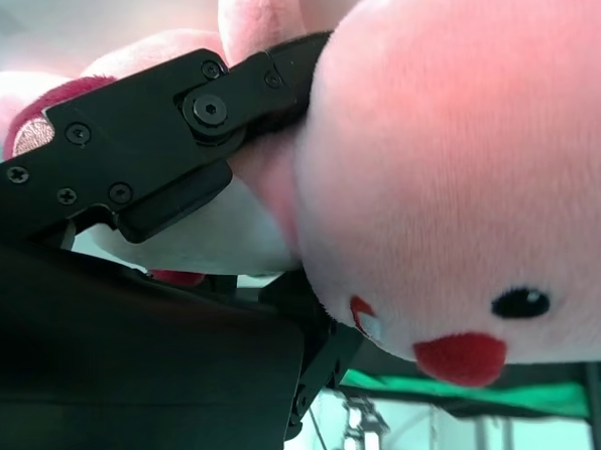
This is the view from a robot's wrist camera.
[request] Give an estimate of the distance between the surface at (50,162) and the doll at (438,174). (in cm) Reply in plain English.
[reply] 6.5 centimetres or so.
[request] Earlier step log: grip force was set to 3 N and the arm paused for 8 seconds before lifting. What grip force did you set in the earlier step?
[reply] The grip force was set to 3 N.
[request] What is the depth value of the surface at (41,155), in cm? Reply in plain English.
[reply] About 6.3 centimetres from the camera.
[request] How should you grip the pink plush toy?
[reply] Gently, without squeezing too hard
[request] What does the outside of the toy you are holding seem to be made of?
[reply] It seems to be made of soft, short-pile plush fabric.
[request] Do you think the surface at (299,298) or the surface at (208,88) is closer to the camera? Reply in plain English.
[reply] The nearer one is the surface at (208,88).
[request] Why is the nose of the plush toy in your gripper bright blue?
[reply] The plush toy's nose isn't blue; it is red.
